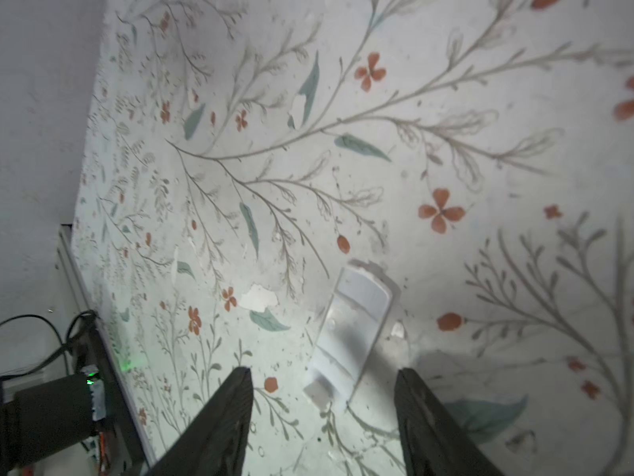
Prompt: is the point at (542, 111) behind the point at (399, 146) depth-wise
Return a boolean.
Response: false

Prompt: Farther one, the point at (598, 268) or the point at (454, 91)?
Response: the point at (454, 91)

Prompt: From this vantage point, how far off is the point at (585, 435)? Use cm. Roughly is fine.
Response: 7 cm

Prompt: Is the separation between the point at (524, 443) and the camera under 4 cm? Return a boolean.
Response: false

